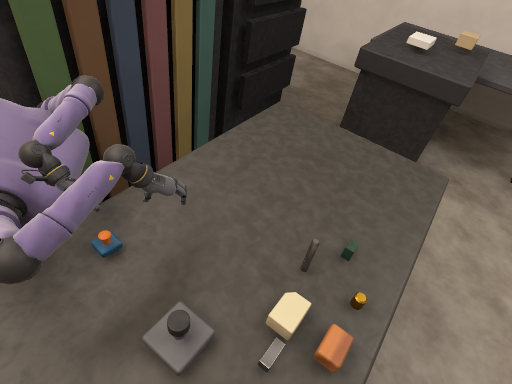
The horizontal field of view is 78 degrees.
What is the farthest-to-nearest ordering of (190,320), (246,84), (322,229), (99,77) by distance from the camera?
(246,84)
(99,77)
(322,229)
(190,320)

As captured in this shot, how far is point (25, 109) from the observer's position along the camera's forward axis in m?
1.063

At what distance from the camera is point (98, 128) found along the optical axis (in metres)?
1.569

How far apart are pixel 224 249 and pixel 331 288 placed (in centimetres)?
32.8

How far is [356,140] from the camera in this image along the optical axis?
59.46 inches

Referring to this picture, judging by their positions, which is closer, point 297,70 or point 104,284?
point 104,284

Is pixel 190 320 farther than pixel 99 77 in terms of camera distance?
No

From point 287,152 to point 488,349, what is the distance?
60.59 inches

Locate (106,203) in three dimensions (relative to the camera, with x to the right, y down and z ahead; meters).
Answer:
(-0.474, 0.036, 1.008)

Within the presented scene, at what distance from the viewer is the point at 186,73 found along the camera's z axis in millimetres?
1871

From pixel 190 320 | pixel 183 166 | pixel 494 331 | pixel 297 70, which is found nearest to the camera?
pixel 190 320

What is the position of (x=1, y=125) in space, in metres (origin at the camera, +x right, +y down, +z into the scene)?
(-0.771, -0.201, 0.962)

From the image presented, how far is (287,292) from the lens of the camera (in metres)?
0.873

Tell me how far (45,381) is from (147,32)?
1.458m

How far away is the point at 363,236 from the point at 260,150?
54.4 cm

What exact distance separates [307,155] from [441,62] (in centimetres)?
169.4

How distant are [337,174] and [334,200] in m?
0.162

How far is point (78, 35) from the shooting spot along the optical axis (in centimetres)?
127.6

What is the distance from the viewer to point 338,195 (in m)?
1.201

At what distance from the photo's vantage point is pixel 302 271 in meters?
0.930

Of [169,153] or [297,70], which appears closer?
[169,153]

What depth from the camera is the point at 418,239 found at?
3.588 feet

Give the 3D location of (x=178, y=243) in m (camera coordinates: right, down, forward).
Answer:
(-0.229, 0.152, 0.938)
